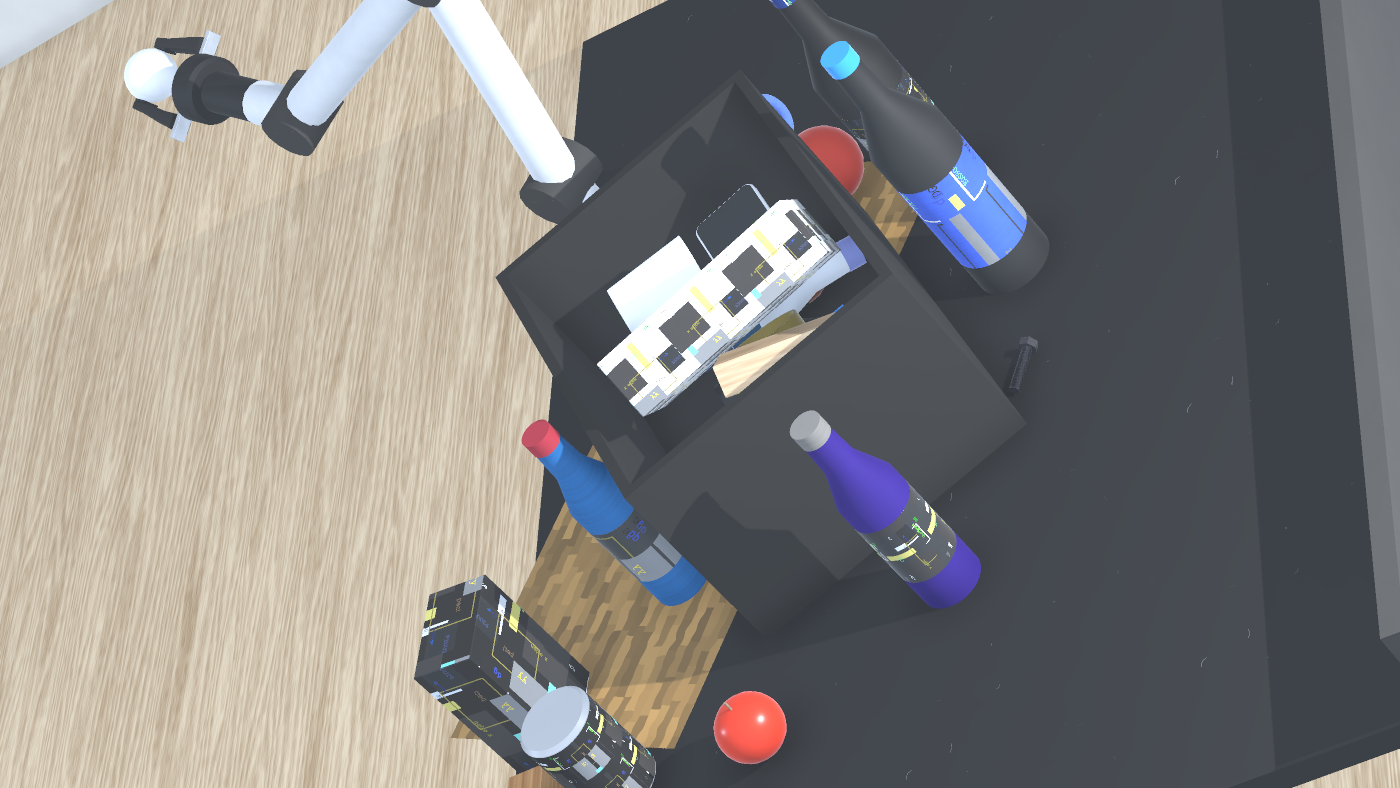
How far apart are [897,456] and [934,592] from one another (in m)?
0.138

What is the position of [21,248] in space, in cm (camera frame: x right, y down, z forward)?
(-113.6, -24.4, 685.6)

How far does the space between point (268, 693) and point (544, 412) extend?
1.791ft

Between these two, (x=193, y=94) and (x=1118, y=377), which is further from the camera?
(x=193, y=94)

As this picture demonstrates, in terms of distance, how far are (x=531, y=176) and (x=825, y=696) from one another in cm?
71.6

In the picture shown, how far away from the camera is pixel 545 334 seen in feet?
12.316

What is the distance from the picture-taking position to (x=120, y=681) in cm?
590.6

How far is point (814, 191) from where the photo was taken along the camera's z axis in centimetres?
388.6

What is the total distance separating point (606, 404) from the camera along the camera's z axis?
148.30 inches

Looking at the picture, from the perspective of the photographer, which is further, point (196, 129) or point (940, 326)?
point (196, 129)

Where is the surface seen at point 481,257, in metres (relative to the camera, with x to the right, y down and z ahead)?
(-0.322, -0.201, 6.024)

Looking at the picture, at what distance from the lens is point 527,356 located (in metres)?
5.802

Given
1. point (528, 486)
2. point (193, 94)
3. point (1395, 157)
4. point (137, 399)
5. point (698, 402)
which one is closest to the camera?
point (1395, 157)

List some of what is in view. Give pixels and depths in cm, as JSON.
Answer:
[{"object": "can", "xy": [584, 743], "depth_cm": 354.7}, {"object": "box", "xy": [490, 663], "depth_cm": 362.3}]

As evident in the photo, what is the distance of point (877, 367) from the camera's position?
3.525 m

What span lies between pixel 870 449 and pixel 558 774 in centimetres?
39.3

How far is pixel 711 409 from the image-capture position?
12.741ft

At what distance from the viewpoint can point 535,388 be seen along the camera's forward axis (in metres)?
5.743
